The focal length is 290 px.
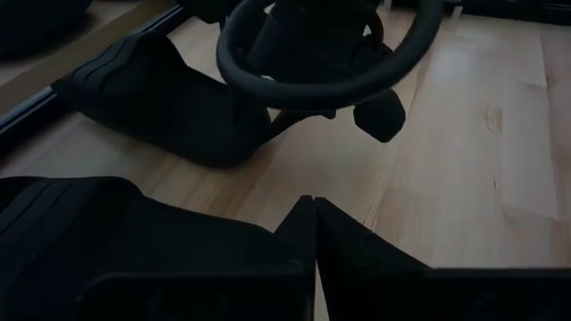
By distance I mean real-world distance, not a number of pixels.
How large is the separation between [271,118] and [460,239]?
18.7 centimetres

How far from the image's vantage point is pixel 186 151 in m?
0.265

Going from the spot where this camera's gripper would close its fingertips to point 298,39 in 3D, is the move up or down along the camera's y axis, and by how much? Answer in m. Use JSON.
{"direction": "up", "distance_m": 0.084}

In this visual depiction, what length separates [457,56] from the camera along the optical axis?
0.384 m

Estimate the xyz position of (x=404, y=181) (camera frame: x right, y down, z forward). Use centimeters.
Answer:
(10.7, 1.7, 26.4)

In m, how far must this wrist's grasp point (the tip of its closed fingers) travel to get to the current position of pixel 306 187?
0.155

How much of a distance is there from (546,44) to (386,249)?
0.499 meters

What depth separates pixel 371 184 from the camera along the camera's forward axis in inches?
10.36

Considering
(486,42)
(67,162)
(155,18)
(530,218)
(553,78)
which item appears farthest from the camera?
(486,42)

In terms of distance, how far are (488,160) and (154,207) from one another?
304 mm

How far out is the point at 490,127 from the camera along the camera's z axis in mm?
301

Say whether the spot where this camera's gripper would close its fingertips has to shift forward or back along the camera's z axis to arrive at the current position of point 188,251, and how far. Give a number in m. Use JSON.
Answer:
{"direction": "forward", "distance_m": 0.102}

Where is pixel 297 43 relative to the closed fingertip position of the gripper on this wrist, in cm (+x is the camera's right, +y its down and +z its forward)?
(-0.5, -8.2, 4.1)

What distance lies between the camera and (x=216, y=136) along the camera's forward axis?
0.877 ft

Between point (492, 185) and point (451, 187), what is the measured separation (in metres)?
0.036

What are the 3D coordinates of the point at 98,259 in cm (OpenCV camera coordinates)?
(-13.8, 7.0, 20.9)

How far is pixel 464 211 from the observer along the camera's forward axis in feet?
0.791

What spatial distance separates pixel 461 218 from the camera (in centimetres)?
23.7

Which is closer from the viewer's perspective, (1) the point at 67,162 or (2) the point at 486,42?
(1) the point at 67,162

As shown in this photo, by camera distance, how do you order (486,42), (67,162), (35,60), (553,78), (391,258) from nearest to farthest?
(391,258) < (35,60) < (67,162) < (553,78) < (486,42)

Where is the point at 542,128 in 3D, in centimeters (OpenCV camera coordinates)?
(26.3, -3.5, 29.5)

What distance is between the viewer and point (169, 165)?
288 mm

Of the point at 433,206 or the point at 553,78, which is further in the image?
the point at 553,78

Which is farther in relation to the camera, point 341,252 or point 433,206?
point 433,206

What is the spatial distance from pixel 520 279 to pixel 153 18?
233 mm

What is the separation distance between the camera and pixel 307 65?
0.508 feet

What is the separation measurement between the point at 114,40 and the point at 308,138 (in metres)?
0.186
